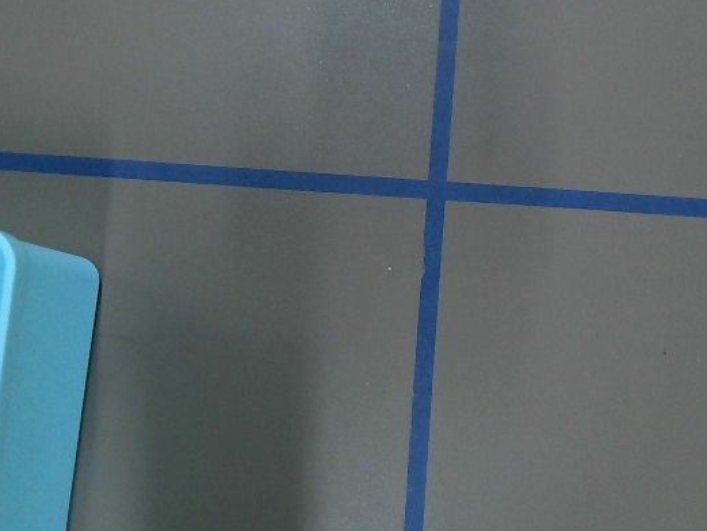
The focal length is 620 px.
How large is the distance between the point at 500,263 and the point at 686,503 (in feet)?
0.525

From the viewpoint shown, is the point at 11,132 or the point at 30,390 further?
the point at 11,132

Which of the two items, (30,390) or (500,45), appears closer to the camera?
(30,390)

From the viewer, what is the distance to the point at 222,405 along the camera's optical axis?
0.336m

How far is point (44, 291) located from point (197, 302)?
0.087 meters

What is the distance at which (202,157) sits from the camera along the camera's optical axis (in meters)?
0.339

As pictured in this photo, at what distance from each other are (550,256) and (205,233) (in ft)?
0.612

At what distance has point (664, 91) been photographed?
337mm

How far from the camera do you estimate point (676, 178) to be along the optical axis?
0.336m

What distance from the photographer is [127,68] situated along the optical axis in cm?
34.0

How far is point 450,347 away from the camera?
0.336 m

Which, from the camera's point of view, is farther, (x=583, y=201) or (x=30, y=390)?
(x=583, y=201)

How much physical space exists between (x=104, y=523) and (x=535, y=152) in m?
0.305

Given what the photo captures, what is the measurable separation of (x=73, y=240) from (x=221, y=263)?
0.267 ft

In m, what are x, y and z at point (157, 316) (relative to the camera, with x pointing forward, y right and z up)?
(0.337, -0.106, -0.027)

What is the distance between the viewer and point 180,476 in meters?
0.335

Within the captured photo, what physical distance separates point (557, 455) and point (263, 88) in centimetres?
25.3

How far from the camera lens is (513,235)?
1.104ft

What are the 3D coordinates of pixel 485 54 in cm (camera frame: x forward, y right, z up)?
(33.8, 7.2, 11.5)

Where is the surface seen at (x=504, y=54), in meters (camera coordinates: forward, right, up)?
(0.338, 0.082, 0.115)

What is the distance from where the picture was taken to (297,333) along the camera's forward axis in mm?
337
